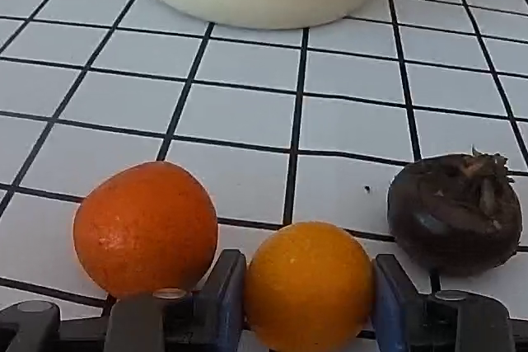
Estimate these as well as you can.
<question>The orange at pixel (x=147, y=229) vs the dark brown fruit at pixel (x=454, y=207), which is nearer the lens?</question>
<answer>The closer one is the orange.</answer>
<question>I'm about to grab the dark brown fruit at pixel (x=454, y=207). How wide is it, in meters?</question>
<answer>About 0.042 m.</answer>
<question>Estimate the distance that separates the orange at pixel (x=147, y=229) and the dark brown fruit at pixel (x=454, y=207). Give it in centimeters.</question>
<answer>Straight line: 8.9 cm.</answer>
